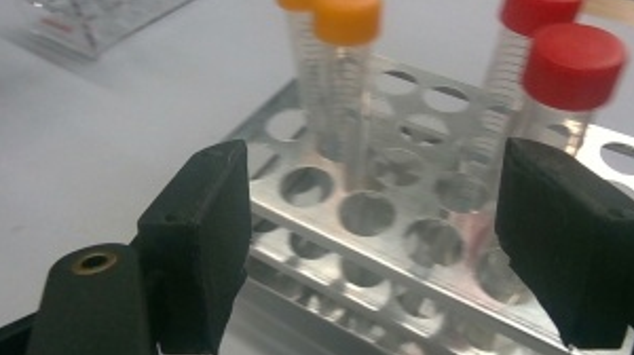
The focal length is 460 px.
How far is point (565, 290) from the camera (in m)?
0.082
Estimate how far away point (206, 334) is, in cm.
7.7
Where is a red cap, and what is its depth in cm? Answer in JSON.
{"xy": [577, 53], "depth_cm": 10.0}
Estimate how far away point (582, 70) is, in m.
0.097
